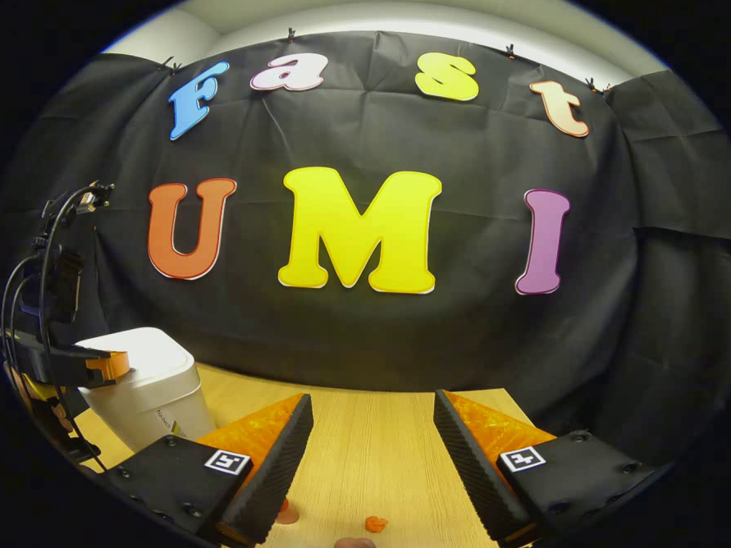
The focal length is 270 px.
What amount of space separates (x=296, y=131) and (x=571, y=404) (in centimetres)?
129.1

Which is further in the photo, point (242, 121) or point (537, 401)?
point (537, 401)

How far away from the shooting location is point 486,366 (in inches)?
24.09

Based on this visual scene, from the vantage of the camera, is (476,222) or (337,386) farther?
(337,386)

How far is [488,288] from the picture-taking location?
55.4cm

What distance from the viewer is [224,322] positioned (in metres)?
0.599

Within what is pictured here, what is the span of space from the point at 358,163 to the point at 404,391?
67.5 cm

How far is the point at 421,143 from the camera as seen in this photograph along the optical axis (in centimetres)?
55.0

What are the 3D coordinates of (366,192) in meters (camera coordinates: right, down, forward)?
(0.001, -0.204, 0.551)

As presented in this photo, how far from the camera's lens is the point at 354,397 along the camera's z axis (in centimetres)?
61.9

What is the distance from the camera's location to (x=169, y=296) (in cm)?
58.3

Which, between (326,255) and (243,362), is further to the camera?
(243,362)

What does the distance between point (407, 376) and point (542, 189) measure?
0.679m

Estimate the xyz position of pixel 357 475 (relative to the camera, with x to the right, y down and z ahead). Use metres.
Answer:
(-0.020, 0.424, 0.348)

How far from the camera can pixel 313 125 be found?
54.9 centimetres

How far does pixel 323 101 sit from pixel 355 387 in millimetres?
887

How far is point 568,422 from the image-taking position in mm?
599
